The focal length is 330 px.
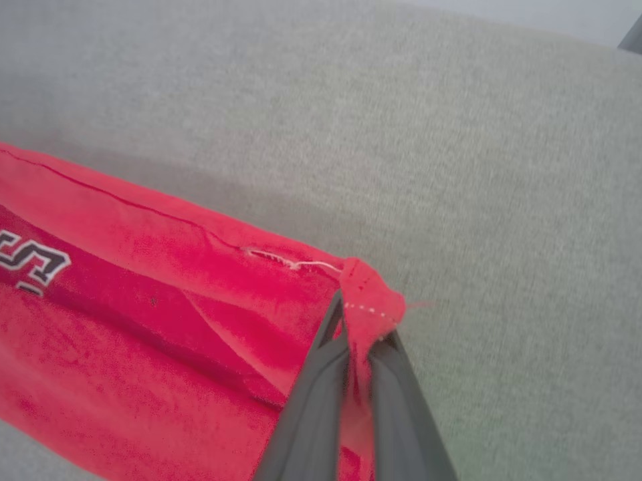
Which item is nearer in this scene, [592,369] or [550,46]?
[592,369]

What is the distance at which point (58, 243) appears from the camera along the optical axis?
21.7 centimetres

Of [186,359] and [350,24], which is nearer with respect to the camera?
[186,359]

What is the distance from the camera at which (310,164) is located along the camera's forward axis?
0.215 meters

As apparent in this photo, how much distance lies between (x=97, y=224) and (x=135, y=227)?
2.6 cm

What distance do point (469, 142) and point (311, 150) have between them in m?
0.104

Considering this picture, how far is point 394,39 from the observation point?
0.246 m

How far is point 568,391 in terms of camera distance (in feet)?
0.526

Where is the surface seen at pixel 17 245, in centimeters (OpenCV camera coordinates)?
(-19.3, 0.3, 22.2)

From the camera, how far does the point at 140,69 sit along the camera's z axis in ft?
0.860

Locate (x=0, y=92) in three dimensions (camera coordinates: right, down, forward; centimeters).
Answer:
(-26.0, -12.0, 27.8)

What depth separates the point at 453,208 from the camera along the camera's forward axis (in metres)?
0.195

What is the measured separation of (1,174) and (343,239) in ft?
0.757

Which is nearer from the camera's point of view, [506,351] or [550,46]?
[506,351]

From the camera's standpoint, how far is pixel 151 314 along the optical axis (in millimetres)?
195

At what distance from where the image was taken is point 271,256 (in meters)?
0.188

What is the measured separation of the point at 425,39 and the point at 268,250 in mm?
201

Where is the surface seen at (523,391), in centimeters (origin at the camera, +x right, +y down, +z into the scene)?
(10.7, 8.0, 16.3)

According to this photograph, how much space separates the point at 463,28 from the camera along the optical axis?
0.244 metres

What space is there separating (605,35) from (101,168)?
519mm

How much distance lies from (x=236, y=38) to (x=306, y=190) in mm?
149
